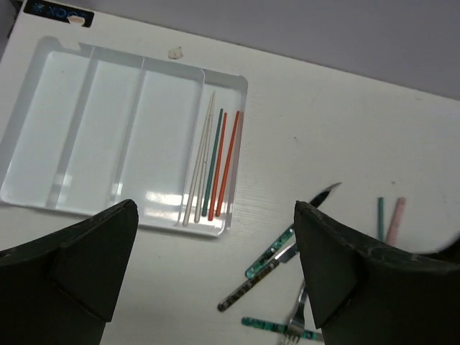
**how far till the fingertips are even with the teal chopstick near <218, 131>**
28.2 cm

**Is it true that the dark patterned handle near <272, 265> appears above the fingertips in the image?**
no

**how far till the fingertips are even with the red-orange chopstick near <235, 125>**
29.5 cm

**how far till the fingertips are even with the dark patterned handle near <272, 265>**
8.9 cm

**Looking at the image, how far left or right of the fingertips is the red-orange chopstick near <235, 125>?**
2.2 cm right

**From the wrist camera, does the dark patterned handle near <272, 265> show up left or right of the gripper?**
right

